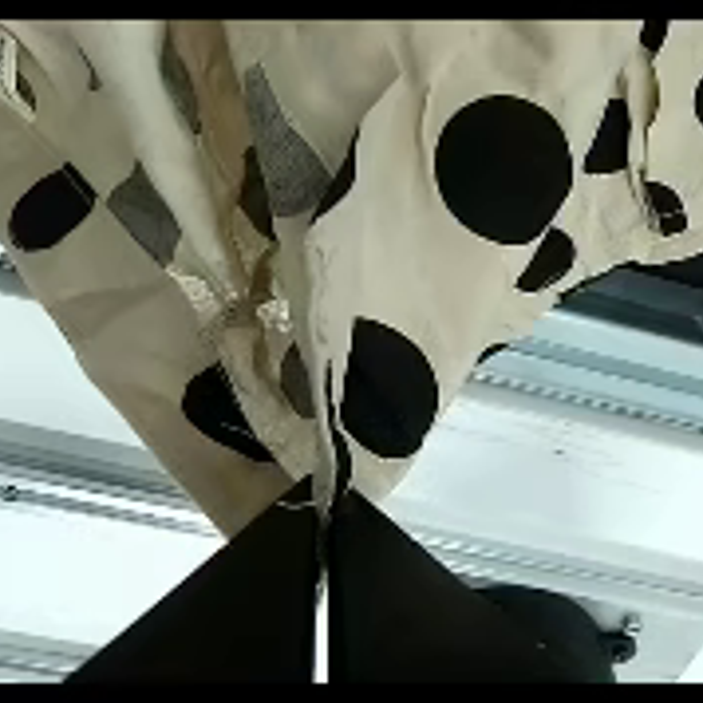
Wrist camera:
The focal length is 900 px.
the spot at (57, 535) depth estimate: 41.0 centimetres
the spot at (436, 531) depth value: 41.1 centimetres
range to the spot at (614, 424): 38.0 centimetres
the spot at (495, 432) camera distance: 38.2 centimetres
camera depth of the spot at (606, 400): 37.4 centimetres
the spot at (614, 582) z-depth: 43.1 centimetres
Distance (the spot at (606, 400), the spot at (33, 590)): 28.1 centimetres
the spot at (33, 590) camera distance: 42.8 centimetres
